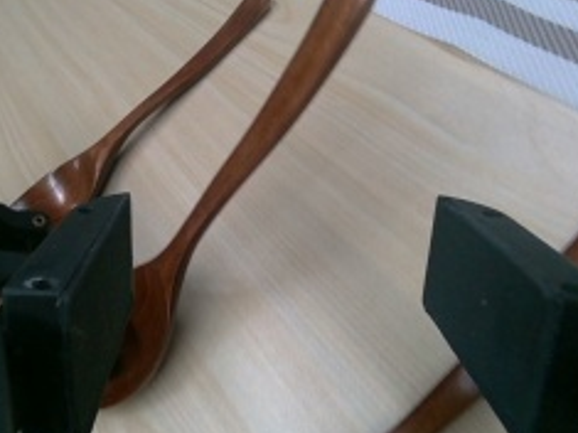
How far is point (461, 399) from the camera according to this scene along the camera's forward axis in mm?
154

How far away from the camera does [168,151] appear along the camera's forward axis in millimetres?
252

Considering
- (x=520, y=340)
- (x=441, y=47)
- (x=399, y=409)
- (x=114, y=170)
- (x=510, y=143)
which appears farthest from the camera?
(x=114, y=170)

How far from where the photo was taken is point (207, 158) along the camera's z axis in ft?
0.788

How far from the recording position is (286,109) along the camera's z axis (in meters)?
0.162

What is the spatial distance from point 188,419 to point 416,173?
0.120 meters

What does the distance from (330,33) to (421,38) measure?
86 millimetres

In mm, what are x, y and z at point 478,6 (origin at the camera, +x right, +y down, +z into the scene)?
(74, -83, 217)

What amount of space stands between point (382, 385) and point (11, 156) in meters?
0.250

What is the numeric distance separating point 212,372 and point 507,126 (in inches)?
5.34

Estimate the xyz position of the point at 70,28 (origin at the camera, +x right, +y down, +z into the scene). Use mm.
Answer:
(-146, -126, 337)

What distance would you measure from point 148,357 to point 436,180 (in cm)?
12.1

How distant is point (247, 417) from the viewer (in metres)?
0.184

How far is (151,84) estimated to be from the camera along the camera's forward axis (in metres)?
0.277

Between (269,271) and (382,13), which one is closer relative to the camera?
(269,271)

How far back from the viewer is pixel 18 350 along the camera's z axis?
0.065m

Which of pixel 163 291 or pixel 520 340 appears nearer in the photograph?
pixel 520 340

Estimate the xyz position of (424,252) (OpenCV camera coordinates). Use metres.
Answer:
(0.044, 0.012, 0.185)

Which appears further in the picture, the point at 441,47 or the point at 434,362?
the point at 441,47

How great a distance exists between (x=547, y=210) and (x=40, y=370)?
158mm

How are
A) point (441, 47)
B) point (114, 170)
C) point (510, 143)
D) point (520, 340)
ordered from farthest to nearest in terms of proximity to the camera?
point (114, 170) > point (441, 47) > point (510, 143) > point (520, 340)

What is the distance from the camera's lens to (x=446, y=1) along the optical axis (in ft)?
0.738

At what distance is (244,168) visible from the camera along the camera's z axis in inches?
6.69
